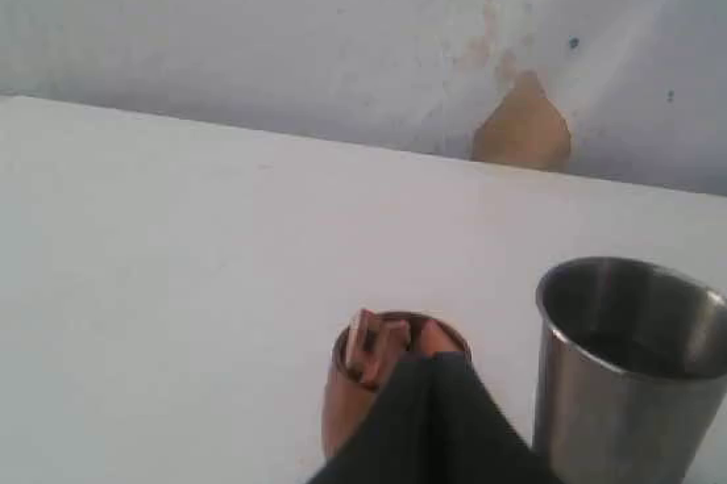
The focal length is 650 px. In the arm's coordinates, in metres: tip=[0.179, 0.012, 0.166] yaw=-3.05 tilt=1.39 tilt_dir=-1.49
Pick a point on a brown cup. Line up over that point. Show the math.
Brown cup: pixel (344, 403)
Going straight down, the gripper lands: below the picture
Error right in the picture ≈ -0.021 m
Error up in the picture ≈ 0.119 m
Picture right, in the arm's axes = (cos(yaw), sin(yaw)) = (cos(-3.05), sin(-3.05)) = (-0.996, -0.091)
Picture up, in the arm's axes = (-sin(yaw), cos(yaw)) = (0.091, -0.996)
Move = error right · picture right + error up · picture up = -0.021 · (-0.996, -0.091) + 0.119 · (0.091, -0.996) = (0.032, -0.117) m
Goal = tip + move = (0.179, 0.012) + (0.032, -0.117) = (0.211, -0.105) m
Length of the move = √(0.032² + (-0.117)²) = 0.121 m
Lined up before the move (within 0.02 m)? 0.121 ≥ 0.02, so no
